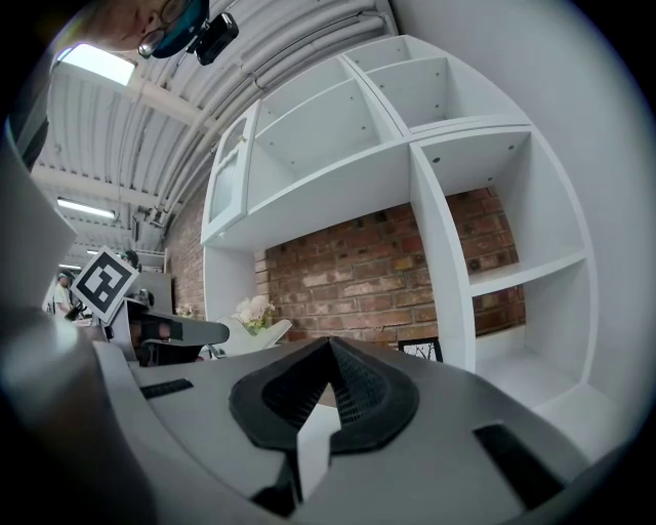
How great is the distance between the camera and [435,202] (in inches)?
7.86

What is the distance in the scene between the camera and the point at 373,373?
0.198 ft

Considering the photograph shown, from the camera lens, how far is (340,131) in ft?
1.531

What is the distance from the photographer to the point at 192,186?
1580 mm

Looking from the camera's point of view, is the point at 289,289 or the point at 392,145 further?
the point at 289,289

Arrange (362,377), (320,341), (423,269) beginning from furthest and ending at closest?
(423,269)
(320,341)
(362,377)

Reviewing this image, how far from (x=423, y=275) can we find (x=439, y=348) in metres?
0.224

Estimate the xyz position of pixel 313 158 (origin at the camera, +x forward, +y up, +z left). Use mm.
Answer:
(581, 437, 69)

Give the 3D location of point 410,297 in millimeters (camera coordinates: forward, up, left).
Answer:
(465, -117, -264)

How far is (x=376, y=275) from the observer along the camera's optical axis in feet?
1.713

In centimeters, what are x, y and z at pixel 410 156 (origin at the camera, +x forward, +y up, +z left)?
(23.8, 19.8, -15.1)

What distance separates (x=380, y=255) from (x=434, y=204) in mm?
323

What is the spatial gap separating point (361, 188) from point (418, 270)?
0.317 meters

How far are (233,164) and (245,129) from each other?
16.3cm

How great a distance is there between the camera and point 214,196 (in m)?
0.505

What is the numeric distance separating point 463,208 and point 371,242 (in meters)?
0.341

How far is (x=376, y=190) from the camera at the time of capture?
14.03 inches

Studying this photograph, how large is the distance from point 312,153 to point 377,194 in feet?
1.236

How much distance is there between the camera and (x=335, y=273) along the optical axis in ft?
1.943

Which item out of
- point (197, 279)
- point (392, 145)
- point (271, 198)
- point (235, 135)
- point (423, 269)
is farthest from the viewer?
point (197, 279)

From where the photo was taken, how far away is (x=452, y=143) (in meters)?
0.186

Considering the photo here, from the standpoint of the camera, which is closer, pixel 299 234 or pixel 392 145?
pixel 392 145

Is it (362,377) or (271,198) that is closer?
(362,377)
